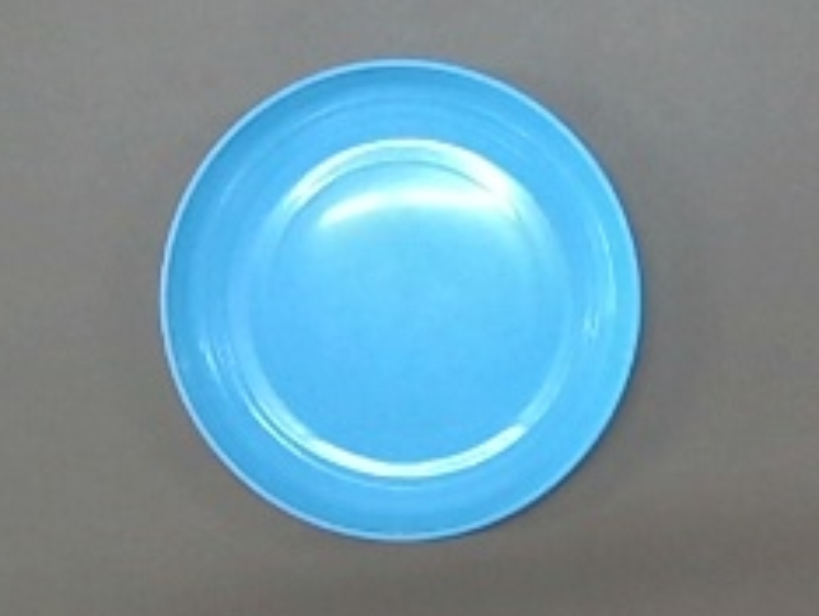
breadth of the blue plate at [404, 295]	20.0 cm
